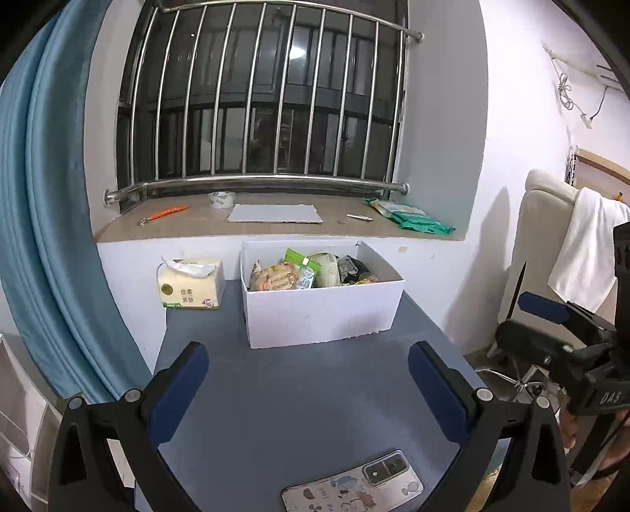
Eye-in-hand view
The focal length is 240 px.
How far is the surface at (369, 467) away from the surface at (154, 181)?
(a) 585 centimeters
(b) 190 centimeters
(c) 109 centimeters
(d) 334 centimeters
(c)
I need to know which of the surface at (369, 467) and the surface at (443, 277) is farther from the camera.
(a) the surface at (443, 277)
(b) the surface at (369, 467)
(a)
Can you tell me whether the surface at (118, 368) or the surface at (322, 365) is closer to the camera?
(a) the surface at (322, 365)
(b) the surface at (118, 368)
(a)
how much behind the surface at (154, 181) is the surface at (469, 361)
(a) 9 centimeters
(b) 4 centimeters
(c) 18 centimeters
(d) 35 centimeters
(d)
